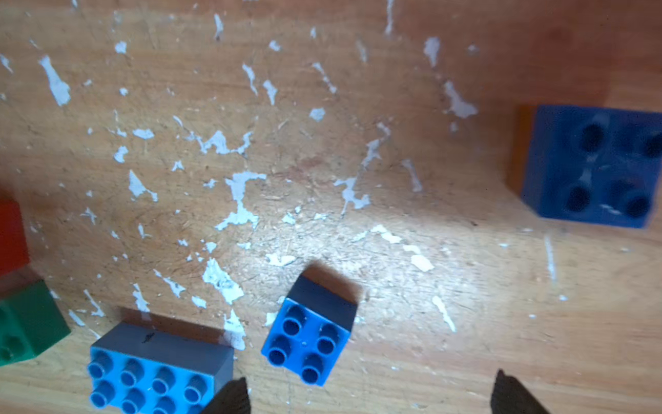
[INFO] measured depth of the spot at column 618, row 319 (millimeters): 138
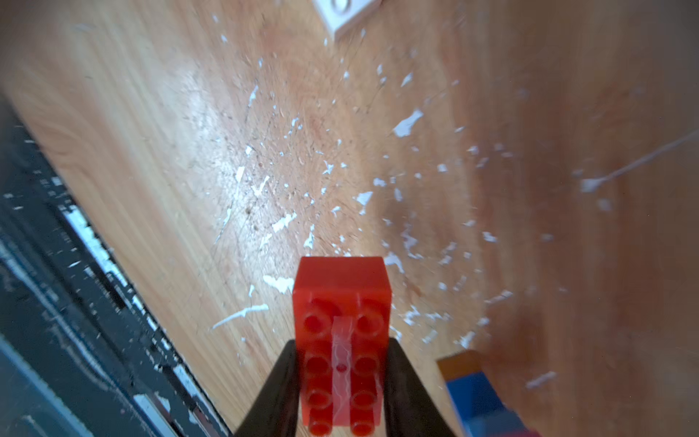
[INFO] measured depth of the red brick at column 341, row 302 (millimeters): 81
